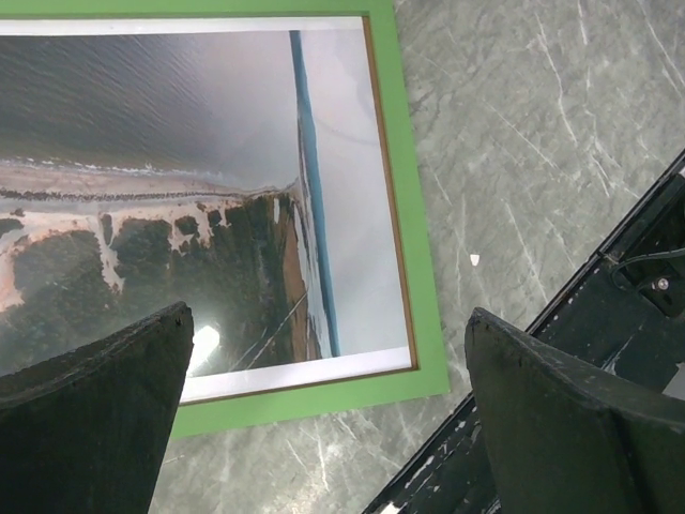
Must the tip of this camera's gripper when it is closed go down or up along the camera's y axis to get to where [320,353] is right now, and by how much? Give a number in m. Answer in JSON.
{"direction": "down", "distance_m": 0.055}

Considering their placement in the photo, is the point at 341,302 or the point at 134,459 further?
the point at 341,302

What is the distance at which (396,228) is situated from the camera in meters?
0.372

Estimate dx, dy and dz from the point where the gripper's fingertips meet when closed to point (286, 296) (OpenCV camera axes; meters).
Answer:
(-0.038, 0.012, 0.205)

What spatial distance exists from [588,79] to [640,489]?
1.522ft

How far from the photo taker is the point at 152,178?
13.61 inches

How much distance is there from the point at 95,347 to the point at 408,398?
28.0 cm

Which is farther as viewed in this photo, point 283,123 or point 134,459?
point 283,123

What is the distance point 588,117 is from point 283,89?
0.926 ft

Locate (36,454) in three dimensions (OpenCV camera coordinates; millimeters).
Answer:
(-50, 32, 75)

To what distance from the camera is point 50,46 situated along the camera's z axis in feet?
1.140

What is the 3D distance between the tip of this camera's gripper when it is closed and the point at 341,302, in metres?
0.213

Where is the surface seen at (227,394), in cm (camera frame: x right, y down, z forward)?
(-8.4, 10.1, 33.7)

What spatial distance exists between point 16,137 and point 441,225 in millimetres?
329

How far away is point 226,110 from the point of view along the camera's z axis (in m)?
0.363

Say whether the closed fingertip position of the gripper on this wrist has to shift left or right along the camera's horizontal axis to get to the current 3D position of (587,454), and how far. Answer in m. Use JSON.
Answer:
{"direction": "right", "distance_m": 0.044}

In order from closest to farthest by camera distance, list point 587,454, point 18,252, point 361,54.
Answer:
point 587,454, point 18,252, point 361,54

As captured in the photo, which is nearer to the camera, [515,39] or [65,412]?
[65,412]

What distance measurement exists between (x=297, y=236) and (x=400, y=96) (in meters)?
0.143

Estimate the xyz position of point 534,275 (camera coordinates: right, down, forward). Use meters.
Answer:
(0.165, 0.016, 0.395)

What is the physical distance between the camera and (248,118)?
1.196 feet

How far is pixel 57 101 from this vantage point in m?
0.342

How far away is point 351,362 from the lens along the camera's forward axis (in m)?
0.355

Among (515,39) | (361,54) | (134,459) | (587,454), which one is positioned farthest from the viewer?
(515,39)

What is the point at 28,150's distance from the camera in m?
0.334

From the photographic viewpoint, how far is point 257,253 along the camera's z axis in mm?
355

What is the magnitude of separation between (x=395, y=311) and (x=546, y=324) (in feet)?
0.439
